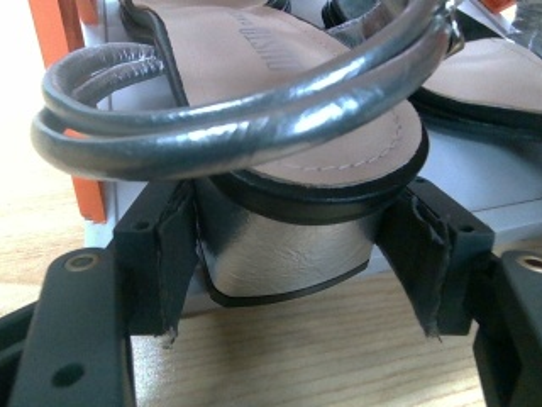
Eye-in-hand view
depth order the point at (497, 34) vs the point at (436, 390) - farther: The point at (497, 34)
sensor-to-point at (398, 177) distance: 7 centimeters
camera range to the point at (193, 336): 11 centimeters
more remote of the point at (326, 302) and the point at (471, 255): The point at (326, 302)
